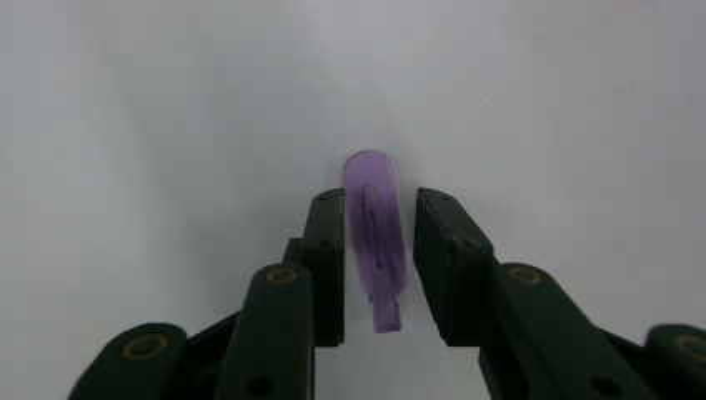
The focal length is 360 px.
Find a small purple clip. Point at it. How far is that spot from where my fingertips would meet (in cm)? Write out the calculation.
Where the fingertips would meet: at (381, 220), depth ≈ 11.2 cm
Small purple clip: at (368, 179), depth ≈ 10.0 cm
Forward = object depth − fingertip depth = 10.0 − 11.2 = -1.2 cm
Right of the fingertips ≈ -0.4 cm
Down from the fingertips ≈ -1.2 cm
Total distance = √(forward² + right² + down²) = √((-1.2)² + (-0.4)² + (-1.2)²) = 1.7 cm
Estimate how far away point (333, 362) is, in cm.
12.5
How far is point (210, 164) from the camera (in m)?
0.115
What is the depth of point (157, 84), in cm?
11.2
